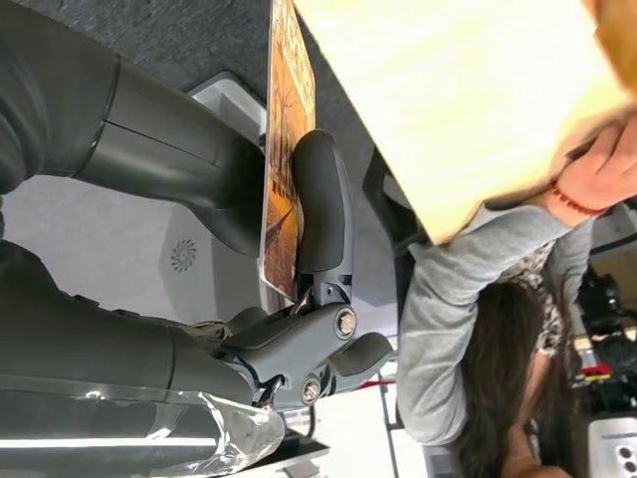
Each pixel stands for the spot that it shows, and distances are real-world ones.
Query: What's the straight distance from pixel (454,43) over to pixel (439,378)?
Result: Roughly 544mm.
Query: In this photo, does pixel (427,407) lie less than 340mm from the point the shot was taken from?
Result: No.
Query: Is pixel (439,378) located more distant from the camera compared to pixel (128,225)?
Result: No.
